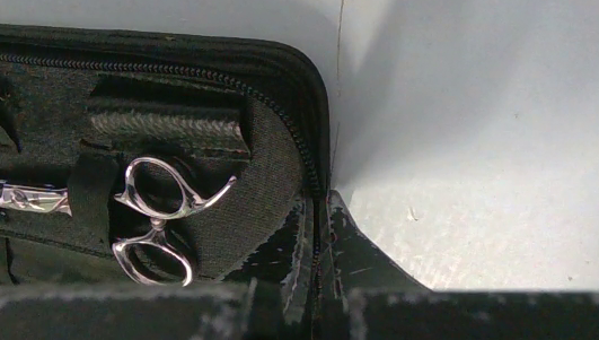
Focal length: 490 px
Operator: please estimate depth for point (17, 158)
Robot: 19 cm
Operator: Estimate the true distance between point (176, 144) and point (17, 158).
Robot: 7 cm
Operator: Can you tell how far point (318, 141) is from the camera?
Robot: 14 cm
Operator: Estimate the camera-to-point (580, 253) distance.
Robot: 13 cm
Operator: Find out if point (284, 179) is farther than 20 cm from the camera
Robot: no
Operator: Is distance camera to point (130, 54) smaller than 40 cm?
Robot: yes
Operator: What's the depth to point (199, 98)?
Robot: 15 cm
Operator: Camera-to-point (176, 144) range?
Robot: 15 cm
